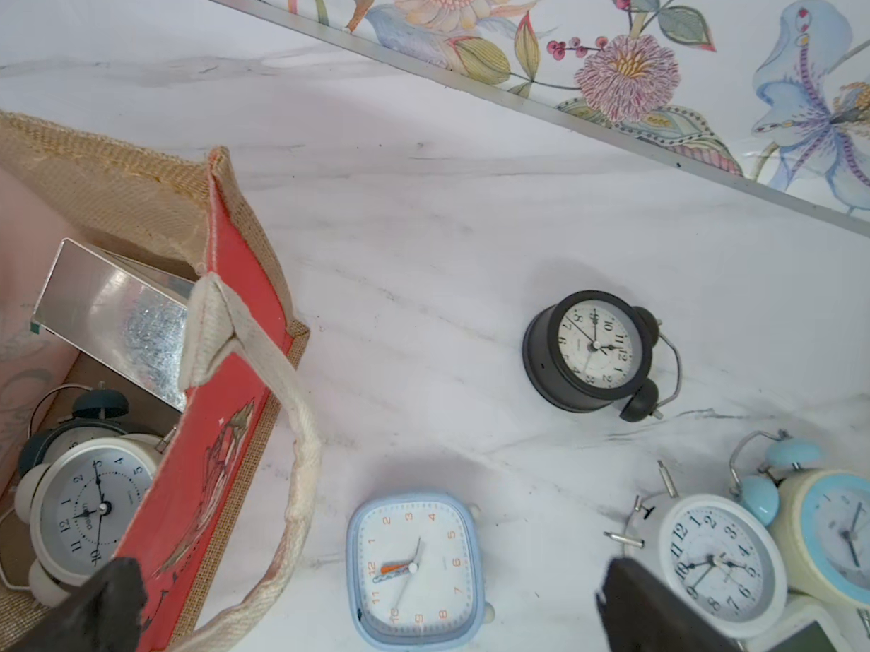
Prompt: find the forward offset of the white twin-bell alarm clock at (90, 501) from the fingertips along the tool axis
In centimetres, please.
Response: 13.4 cm

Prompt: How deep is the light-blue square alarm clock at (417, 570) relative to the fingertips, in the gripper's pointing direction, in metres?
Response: 0.156 m

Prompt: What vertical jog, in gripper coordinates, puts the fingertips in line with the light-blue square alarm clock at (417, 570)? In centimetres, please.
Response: 20.1 cm down

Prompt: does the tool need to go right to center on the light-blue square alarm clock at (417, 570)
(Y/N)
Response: Y

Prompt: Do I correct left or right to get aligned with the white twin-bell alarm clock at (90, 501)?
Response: left

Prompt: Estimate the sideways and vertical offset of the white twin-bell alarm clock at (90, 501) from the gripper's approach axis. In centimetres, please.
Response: 16.0 cm left and 11.9 cm down

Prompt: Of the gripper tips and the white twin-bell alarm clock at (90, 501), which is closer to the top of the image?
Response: the white twin-bell alarm clock at (90, 501)

